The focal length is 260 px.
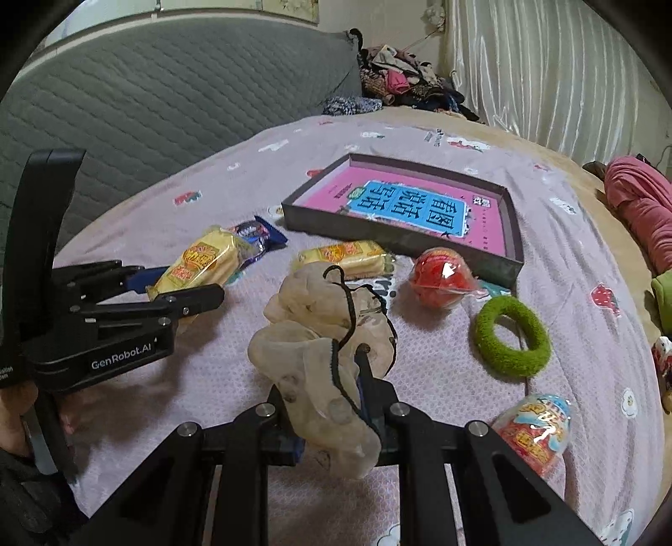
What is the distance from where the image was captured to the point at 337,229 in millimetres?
303

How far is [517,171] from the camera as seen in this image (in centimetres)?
46.5

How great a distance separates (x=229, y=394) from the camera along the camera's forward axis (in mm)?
166

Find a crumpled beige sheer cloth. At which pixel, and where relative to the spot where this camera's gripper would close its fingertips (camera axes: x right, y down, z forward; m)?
(318, 318), offset (-0.007, -0.026, -0.025)

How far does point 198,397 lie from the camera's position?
0.162m

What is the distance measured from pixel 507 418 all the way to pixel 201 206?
47.5cm

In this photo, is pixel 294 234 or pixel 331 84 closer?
pixel 294 234

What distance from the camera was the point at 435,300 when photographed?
0.192m

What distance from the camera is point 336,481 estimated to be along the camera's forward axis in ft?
0.401

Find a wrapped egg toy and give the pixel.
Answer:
[537, 428]

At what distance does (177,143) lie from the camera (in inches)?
21.68

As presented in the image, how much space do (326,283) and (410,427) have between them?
0.230 feet

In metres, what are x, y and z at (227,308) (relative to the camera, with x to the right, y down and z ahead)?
(-0.100, 0.014, 0.228)

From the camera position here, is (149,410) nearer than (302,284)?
No

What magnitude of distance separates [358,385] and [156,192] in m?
0.588

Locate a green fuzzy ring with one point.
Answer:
[512,340]

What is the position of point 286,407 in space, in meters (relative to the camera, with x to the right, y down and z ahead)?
(-0.016, 0.038, 0.079)

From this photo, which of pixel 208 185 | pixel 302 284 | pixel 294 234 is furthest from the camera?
pixel 208 185

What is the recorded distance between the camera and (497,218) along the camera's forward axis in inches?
12.92

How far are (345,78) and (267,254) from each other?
152.3cm
